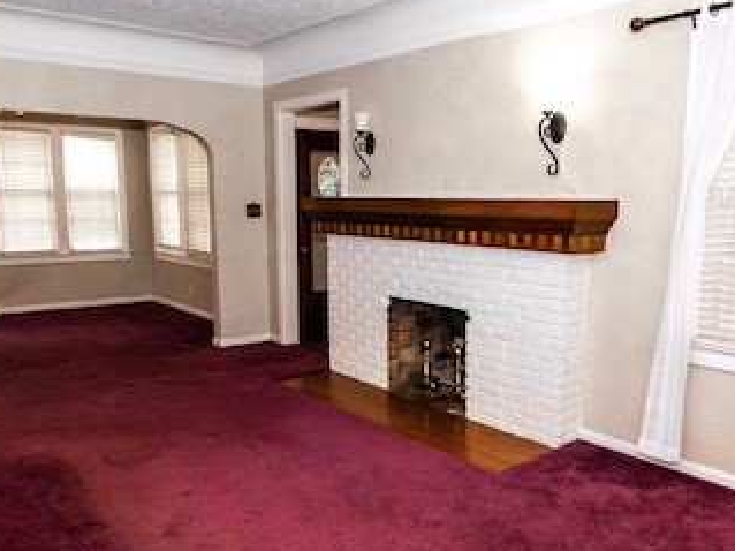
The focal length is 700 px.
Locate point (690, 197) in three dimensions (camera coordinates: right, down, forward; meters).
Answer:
(1.52, -0.36, 3.24)

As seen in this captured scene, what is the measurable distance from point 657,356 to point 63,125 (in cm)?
738

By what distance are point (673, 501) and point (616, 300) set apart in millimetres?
1078

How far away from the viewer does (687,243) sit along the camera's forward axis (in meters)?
3.27

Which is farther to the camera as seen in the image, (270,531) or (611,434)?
(611,434)

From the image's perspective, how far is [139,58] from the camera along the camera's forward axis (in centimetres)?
587

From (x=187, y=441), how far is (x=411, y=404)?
1455mm

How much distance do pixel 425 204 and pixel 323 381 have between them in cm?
163

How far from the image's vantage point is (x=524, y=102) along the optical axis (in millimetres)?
4128

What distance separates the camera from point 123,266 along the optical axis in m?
9.08

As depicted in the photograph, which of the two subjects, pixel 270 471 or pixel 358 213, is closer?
pixel 270 471

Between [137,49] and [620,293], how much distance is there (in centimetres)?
426

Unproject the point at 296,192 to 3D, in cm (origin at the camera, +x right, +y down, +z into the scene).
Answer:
(-64, -75, 661)

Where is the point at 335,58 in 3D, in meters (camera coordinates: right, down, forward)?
(-0.24, -1.68, 5.67)

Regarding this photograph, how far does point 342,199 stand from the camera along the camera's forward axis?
5.16m

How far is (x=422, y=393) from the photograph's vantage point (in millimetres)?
4892

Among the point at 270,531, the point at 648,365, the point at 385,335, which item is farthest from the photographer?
the point at 385,335

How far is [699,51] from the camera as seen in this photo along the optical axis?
10.6 ft

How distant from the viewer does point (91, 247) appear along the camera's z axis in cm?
893

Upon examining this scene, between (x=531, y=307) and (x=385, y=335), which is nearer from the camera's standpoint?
(x=531, y=307)

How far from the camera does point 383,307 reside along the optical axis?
4.95m

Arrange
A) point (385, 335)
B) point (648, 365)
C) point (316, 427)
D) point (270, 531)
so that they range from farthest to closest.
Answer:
point (385, 335) > point (316, 427) > point (648, 365) > point (270, 531)

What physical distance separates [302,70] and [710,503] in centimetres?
455
